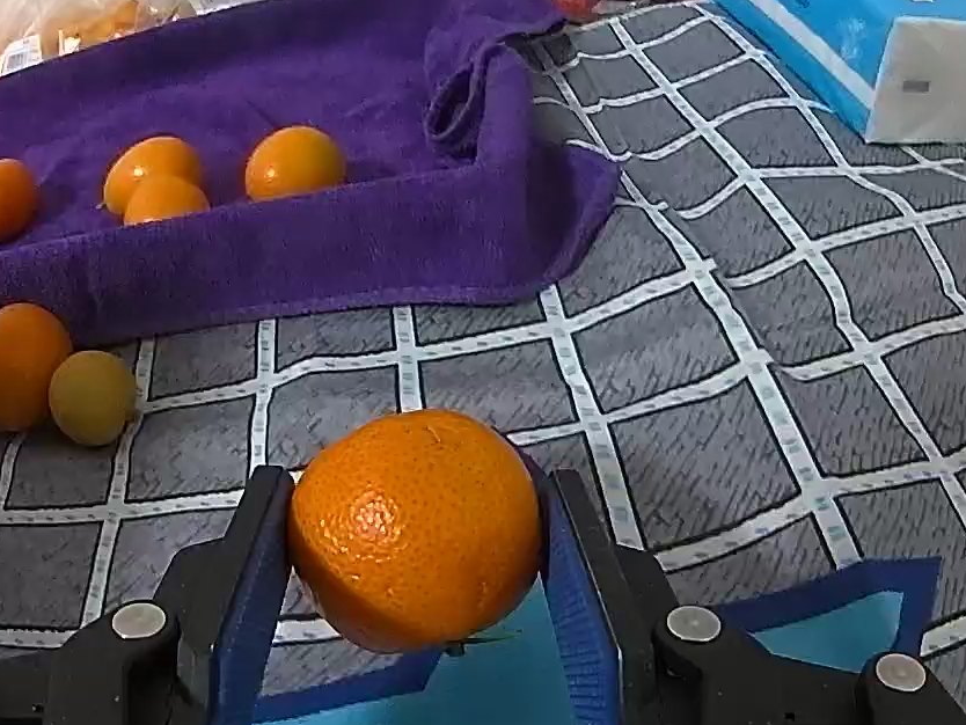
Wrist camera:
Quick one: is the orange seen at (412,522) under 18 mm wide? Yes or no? no
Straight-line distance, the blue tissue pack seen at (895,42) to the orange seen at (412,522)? 222 mm
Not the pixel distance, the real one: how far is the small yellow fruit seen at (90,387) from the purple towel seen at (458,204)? 114 mm
